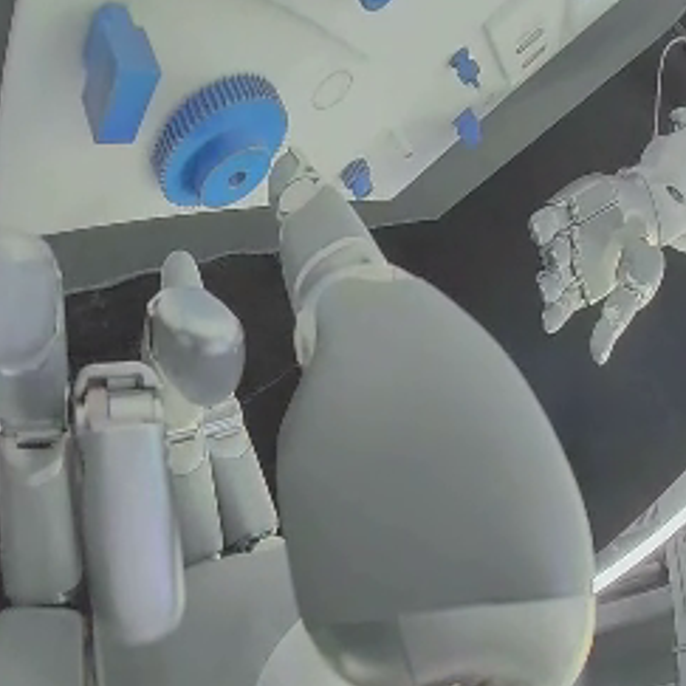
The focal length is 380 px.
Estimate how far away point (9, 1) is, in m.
0.068
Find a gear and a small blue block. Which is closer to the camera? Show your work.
Gear: pixel (218, 136), depth ≈ 13.6 cm
Small blue block: pixel (119, 71), depth ≈ 7.5 cm
Comparison: 7.5 < 13.6
Answer: small blue block
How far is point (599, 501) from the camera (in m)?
0.974
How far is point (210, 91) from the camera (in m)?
0.128
